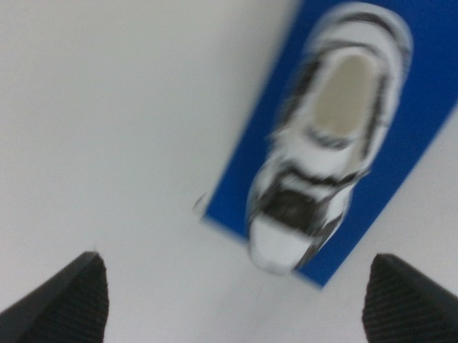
forward gap from fingertips along the tool axis to the shoe at (301, 171) - 12.6 centimeters
the shoe at (301, 171) sideways correction - right by 4.3 centimeters
